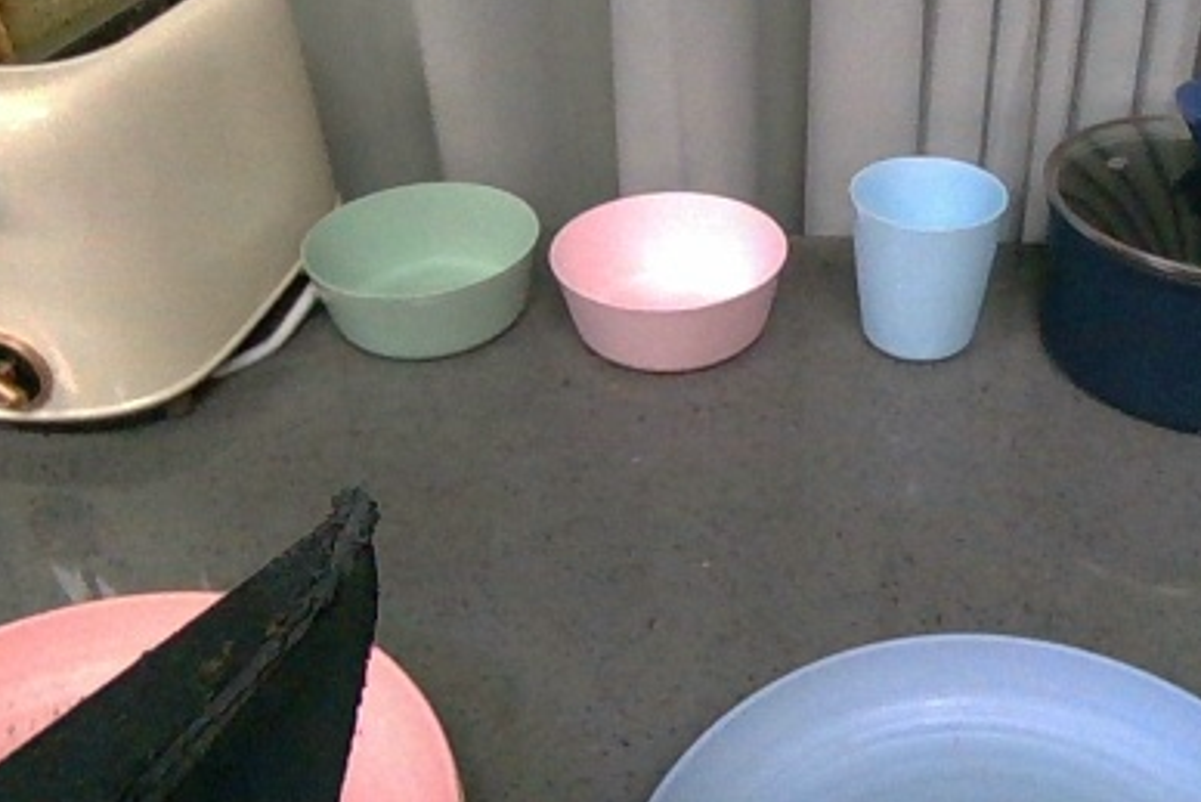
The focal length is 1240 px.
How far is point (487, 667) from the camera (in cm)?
43.4
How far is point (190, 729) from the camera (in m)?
0.073
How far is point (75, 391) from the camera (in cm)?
52.0
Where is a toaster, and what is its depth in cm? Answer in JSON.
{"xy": [85, 212], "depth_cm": 49.1}
